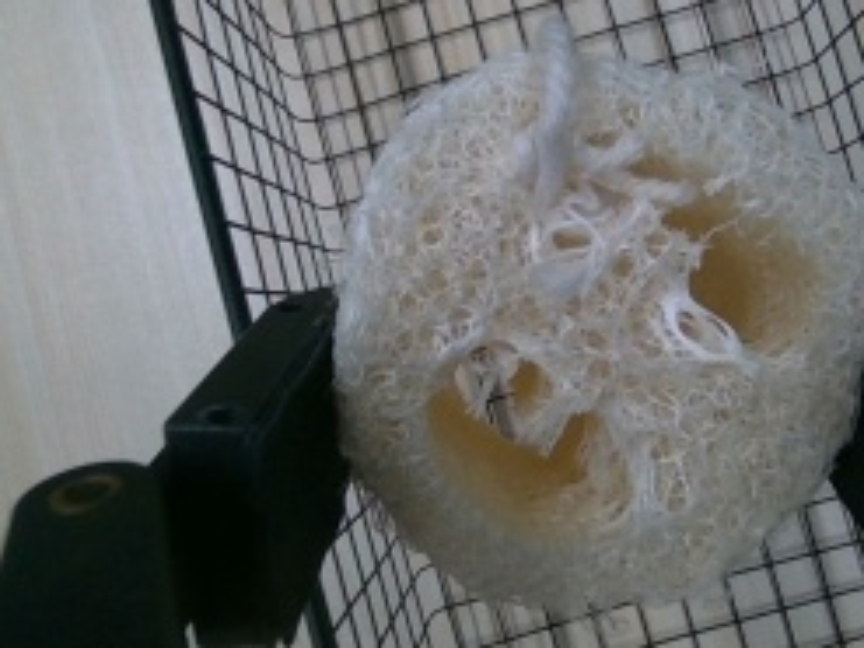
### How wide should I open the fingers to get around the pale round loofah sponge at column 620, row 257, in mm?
52 mm

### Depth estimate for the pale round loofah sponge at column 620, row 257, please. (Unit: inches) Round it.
3 in

